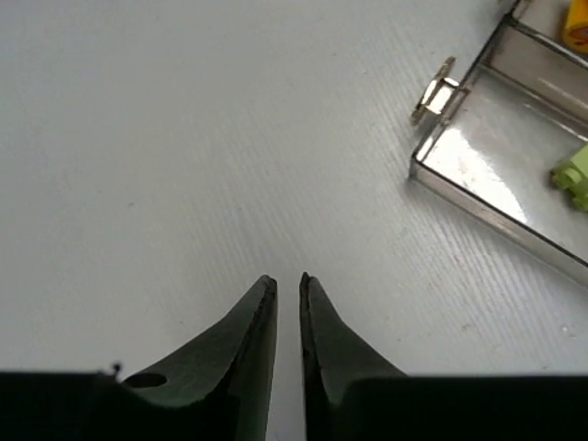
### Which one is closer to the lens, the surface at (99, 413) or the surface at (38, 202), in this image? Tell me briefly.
The surface at (99, 413) is the nearer one.

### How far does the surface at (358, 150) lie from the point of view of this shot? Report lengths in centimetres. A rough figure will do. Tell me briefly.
The surface at (358, 150) sits about 31cm away.

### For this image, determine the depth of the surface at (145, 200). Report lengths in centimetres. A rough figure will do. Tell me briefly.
Estimated at 33cm.

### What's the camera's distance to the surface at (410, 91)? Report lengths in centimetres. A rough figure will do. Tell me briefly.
I'd say 30cm.

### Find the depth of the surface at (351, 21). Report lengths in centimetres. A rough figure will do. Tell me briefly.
I'd say 31cm.

